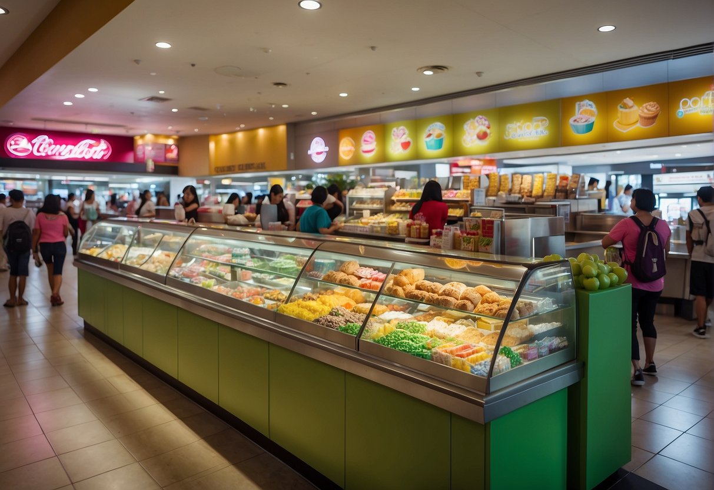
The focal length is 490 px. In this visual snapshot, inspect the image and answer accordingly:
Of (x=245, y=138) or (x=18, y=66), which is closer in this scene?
(x=18, y=66)

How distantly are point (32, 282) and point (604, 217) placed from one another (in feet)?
34.0

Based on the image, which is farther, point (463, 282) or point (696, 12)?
point (696, 12)

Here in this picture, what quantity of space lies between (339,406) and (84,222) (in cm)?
1245

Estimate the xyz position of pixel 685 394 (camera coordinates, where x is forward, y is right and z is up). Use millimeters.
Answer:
(4090, 2732, -1241)

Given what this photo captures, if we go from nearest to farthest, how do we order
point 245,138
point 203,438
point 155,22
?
point 203,438
point 155,22
point 245,138

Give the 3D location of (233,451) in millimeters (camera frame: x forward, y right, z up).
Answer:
(3264, -817, -1370)

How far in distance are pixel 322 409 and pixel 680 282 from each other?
6.04m

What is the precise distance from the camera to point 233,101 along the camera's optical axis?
30.4 feet

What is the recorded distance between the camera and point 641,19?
5035 millimetres

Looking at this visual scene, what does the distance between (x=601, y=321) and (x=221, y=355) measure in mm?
2585

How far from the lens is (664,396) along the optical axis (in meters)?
4.05

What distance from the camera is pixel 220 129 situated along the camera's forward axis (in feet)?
42.7

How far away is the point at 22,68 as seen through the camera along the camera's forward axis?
24.6 feet

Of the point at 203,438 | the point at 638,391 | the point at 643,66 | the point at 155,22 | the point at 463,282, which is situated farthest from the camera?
the point at 643,66

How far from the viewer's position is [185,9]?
480cm

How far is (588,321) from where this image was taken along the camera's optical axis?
2615 mm

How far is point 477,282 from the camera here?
2752 millimetres

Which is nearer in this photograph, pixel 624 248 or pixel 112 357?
pixel 624 248

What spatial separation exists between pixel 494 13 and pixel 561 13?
65cm

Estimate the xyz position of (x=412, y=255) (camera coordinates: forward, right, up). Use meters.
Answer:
(2.82, 0.32, -0.06)

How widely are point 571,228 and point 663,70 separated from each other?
2.45 metres

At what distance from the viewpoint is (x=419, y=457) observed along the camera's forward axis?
7.59ft
